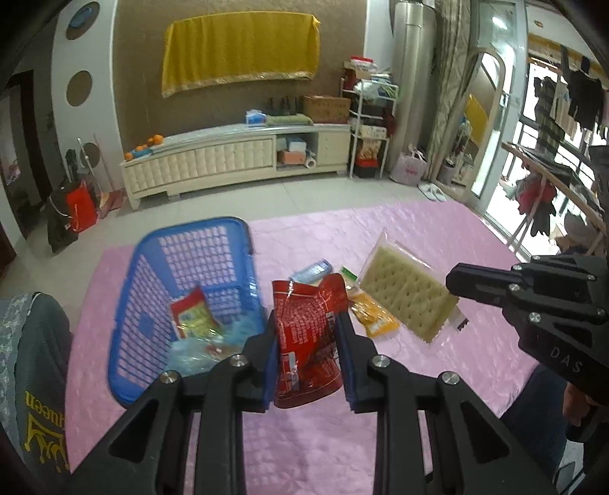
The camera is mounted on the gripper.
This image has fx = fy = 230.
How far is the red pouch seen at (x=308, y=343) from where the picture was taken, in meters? 0.099m
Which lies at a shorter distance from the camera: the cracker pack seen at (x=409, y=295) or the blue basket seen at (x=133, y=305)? The cracker pack
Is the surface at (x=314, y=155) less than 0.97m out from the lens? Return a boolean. False
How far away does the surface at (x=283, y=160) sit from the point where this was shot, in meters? 1.595m
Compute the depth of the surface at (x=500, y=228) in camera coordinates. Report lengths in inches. 57.1in
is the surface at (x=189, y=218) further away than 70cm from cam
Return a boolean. True
